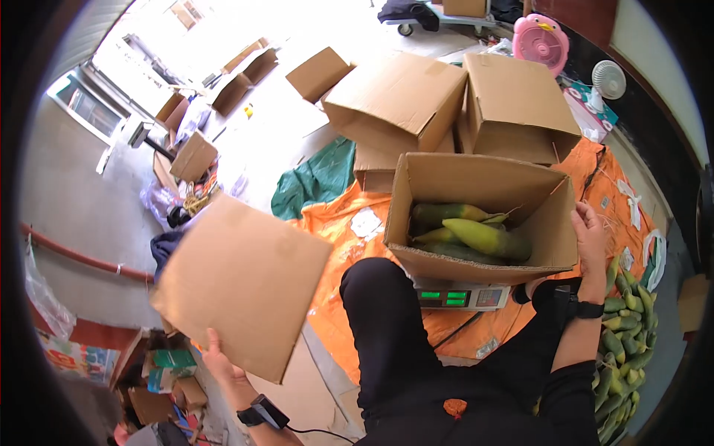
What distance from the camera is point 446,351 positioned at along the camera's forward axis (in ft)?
2.186

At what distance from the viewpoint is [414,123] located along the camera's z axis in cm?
52.5

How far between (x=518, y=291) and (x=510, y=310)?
7.9cm

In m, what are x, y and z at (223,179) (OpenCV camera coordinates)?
(-0.883, -0.262, 1.180)

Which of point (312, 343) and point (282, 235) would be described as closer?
point (282, 235)

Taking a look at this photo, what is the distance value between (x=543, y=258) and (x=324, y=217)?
805 millimetres

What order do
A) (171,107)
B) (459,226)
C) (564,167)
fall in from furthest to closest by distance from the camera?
(171,107)
(564,167)
(459,226)

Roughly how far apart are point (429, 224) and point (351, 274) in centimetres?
24.5

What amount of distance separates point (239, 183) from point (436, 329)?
1288mm

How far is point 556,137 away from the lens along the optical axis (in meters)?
0.570

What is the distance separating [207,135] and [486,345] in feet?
8.631

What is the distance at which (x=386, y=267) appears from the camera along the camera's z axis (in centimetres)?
42.7

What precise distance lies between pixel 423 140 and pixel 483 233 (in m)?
0.270

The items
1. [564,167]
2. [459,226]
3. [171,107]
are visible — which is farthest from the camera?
[171,107]

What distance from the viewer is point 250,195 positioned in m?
1.167

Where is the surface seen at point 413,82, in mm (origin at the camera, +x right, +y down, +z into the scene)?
(137, -426, 592)

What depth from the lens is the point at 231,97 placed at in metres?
1.621

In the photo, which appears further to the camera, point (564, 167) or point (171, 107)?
point (171, 107)

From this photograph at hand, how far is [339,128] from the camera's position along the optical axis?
79.2 centimetres

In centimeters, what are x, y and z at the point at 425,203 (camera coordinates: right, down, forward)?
(14.3, -4.9, 56.1)

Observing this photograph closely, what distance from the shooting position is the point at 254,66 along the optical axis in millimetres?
1628

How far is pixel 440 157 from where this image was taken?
1.327 ft
